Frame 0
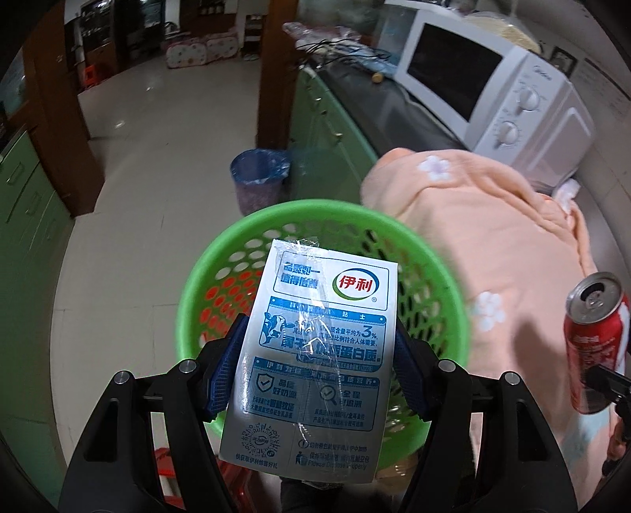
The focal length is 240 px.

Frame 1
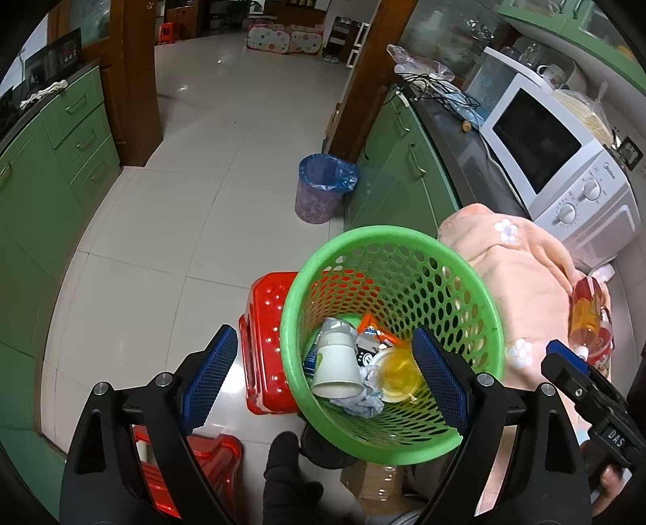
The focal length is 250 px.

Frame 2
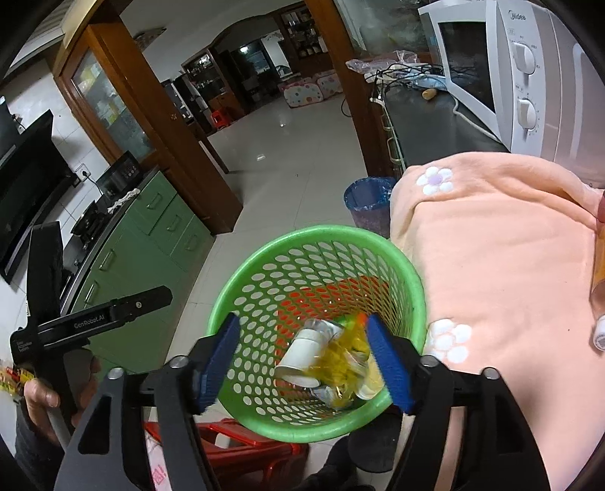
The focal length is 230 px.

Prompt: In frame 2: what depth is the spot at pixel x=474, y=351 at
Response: Roughly 130 millimetres from the viewpoint.

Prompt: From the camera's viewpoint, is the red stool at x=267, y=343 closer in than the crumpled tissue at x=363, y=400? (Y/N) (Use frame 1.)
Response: N.

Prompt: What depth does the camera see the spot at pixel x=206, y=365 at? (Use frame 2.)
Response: That's 77 millimetres.

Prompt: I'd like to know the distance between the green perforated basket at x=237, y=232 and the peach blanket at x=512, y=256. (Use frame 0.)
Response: Around 324 millimetres.

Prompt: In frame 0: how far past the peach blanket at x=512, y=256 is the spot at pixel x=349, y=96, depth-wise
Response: That's about 172 millimetres.

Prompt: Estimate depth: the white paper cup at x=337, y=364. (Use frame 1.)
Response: About 316 millimetres from the camera.

